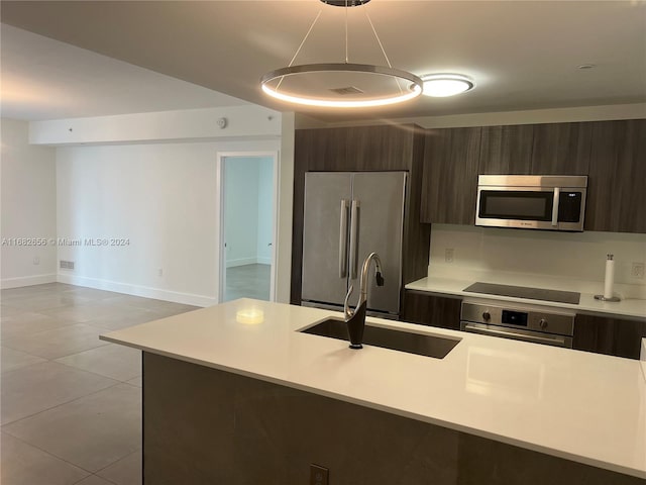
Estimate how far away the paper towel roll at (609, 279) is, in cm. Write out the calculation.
Endpoints: (610, 254), (608, 299)
Real span ≈ 33.8 cm
Span in the image = √((610 − 608)² + (299 − 254)²) = 45 px
Focal length ≈ 470 px
Depth = focal length × real span / span in the image = 470 × 33.8 / 45 = 353.0 cm
